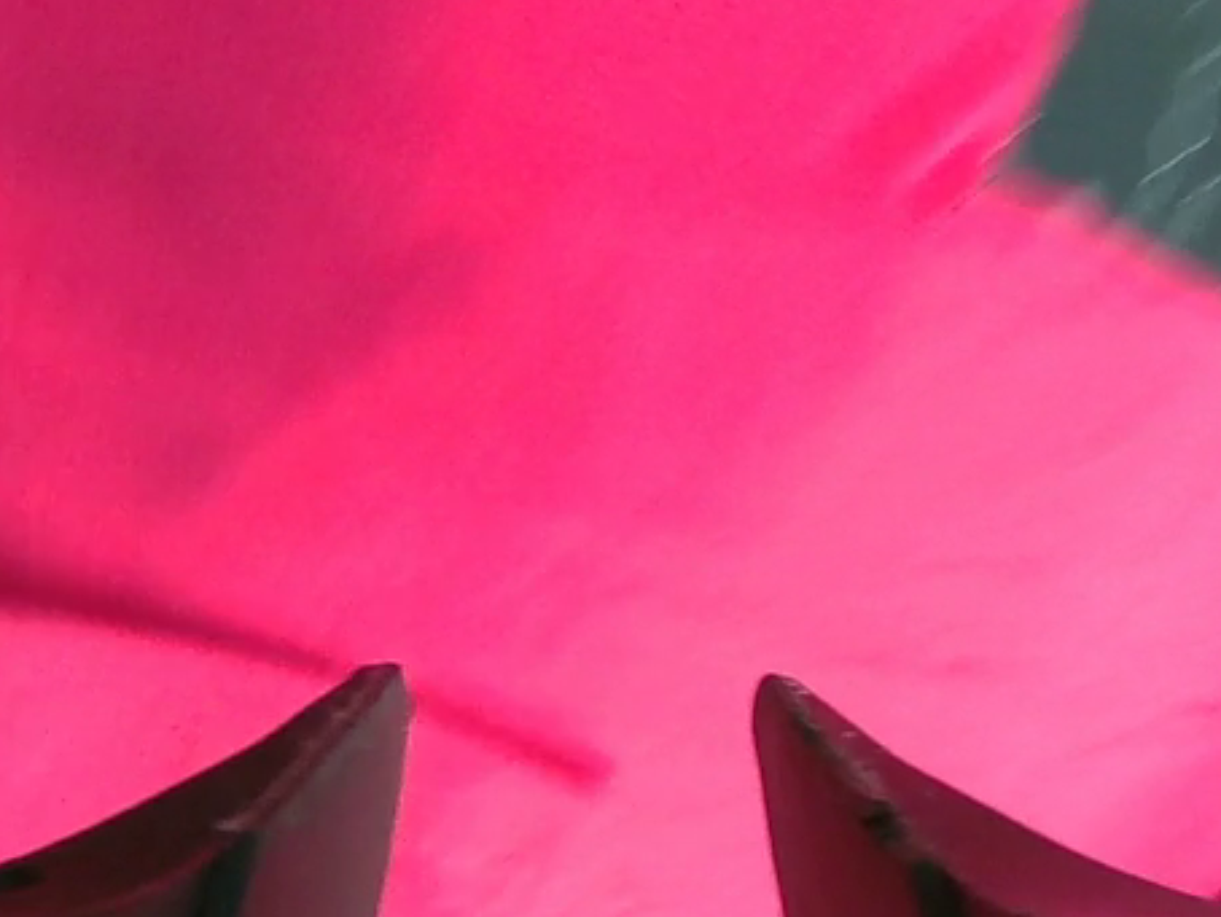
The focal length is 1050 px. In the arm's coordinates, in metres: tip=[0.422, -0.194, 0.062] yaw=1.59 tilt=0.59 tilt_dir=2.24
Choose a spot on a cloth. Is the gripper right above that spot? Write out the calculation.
Cloth: pixel (525, 307)
Where the gripper would land: (454, 547)
Gap right in the image ≈ 0.014 m
Gap up in the image ≈ 0.042 m
Image right, in the arm's axes = (cos(yaw), sin(yaw)) = (cos(1.59), sin(1.59)) = (-0.019, 1.000)
Image up, in the arm's axes = (-sin(yaw), cos(yaw)) = (-1.000, -0.019)
Move = gap right × image right + gap up × image up = 0.014 × (-0.019, 1.000) + 0.042 × (-1.000, -0.019) = (-0.042, 0.013) m
Goal = tip + move = (0.422, -0.194) + (-0.042, 0.013) = (0.380, -0.181) m
Length of the move = √((-0.042)² + 0.013²) = 0.044 m
Lined up (within 0.02 m)? 0.044 ≥ 0.02, so no
